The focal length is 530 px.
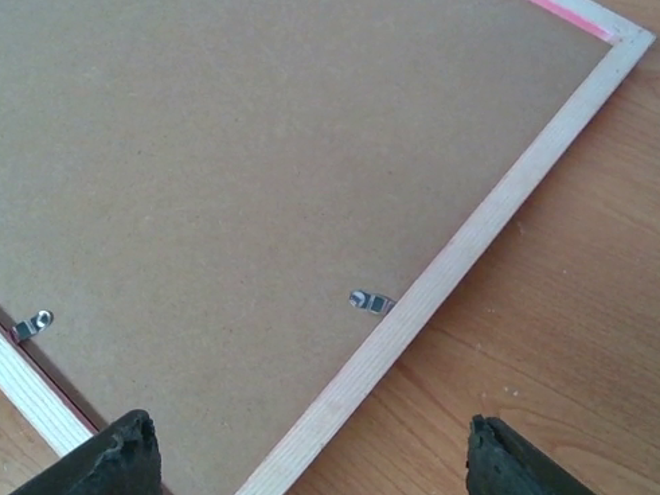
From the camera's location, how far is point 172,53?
303 millimetres

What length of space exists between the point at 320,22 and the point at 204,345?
194 millimetres

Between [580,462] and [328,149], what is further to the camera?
[328,149]

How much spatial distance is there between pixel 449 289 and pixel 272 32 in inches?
7.09

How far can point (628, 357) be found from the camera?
0.23 m

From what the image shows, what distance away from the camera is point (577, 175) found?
0.892 feet

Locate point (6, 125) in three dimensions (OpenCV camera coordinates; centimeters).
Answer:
(-18.3, -6.9, 28.7)

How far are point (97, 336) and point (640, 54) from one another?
305 mm

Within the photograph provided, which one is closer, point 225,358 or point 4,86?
point 225,358

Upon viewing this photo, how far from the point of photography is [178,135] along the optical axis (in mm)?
283

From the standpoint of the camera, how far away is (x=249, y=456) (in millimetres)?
223

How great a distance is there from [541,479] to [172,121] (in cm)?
26.5

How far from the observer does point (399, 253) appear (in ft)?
0.83

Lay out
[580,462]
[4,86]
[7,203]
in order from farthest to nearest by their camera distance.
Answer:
[4,86]
[7,203]
[580,462]

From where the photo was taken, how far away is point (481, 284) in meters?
0.26

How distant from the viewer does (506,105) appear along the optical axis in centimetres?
27.9

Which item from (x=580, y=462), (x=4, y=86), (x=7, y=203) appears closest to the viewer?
(x=580, y=462)

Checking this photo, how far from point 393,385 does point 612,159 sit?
6.29 inches

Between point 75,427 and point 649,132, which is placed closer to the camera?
point 75,427

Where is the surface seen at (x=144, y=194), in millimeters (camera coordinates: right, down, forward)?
(-97, -28, 271)

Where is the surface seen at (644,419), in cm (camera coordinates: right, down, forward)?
(13.1, 7.2, 22.2)

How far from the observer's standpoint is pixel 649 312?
9.40 inches

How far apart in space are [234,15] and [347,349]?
8.21 inches
